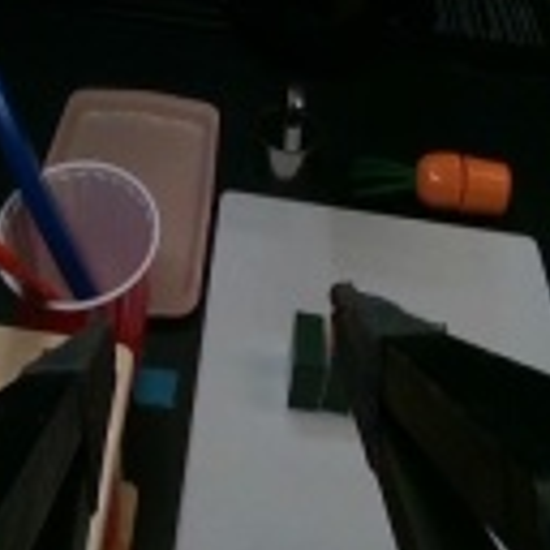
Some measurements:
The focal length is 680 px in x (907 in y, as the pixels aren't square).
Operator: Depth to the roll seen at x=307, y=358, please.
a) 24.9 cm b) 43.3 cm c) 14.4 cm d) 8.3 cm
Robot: b
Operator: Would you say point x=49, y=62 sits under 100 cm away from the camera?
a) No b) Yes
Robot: b
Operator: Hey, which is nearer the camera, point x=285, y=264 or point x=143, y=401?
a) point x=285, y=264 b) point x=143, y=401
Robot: b
